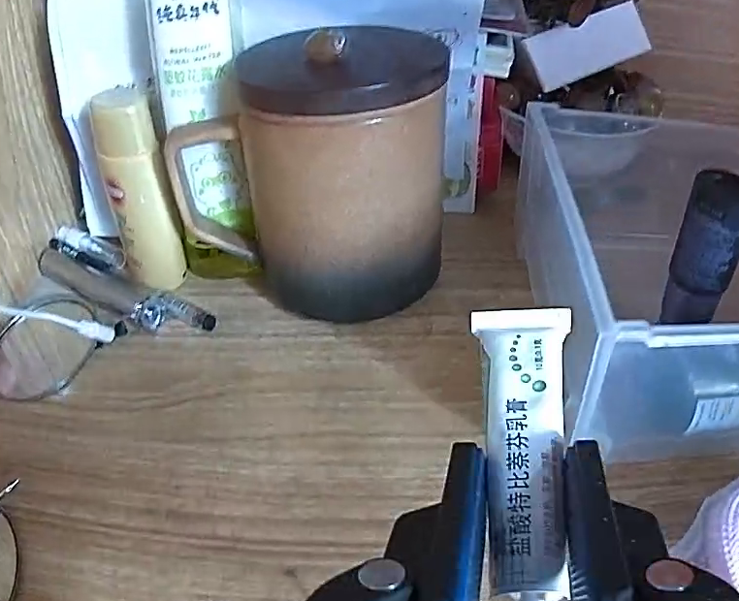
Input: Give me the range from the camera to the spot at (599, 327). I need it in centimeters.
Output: 15 centimeters.
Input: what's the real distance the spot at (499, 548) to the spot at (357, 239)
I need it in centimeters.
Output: 16 centimeters.
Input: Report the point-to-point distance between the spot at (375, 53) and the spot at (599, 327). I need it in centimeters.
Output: 14 centimeters.
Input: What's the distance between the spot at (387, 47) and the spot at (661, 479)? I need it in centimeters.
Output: 20 centimeters.
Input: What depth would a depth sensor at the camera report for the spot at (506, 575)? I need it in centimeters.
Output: 10 centimeters.
